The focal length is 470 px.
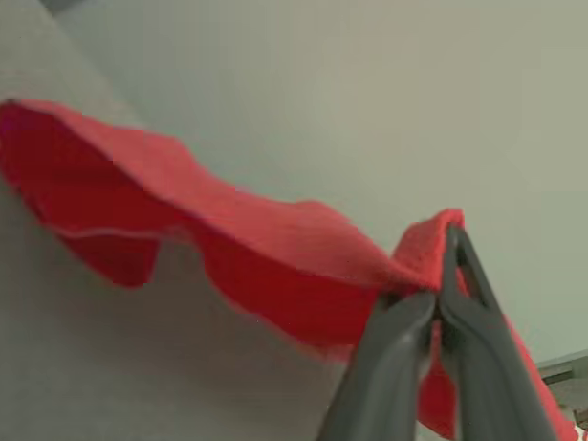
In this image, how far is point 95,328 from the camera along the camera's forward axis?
21.8 centimetres

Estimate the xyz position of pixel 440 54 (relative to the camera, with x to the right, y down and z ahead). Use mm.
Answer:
(159, -186, 499)

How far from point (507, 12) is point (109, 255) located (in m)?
0.444

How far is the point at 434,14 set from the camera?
1.560 ft

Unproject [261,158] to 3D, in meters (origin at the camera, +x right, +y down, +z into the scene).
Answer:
(-0.038, -0.078, 0.620)

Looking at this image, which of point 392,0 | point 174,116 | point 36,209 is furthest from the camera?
point 174,116

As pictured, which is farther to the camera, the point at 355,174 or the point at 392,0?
the point at 355,174

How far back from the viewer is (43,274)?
206 mm

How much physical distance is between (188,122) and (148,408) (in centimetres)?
43.1

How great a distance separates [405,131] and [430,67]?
0.086 meters

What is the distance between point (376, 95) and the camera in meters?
0.544

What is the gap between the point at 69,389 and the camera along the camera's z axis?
0.198 m

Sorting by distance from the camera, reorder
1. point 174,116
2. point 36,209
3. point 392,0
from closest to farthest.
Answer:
point 36,209 → point 392,0 → point 174,116

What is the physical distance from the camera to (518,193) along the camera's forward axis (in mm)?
595

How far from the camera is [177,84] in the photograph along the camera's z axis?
1.896 ft

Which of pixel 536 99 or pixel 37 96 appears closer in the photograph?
pixel 37 96

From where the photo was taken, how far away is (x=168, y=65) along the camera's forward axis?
565 mm

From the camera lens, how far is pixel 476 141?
558 mm

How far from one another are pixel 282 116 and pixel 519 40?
0.942 feet

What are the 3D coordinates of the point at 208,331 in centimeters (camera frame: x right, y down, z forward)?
(-4.5, 6.2, 28.3)

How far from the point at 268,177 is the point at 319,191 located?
2.69 inches

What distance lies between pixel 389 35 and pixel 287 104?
0.145 metres

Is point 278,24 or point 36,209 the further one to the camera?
point 278,24
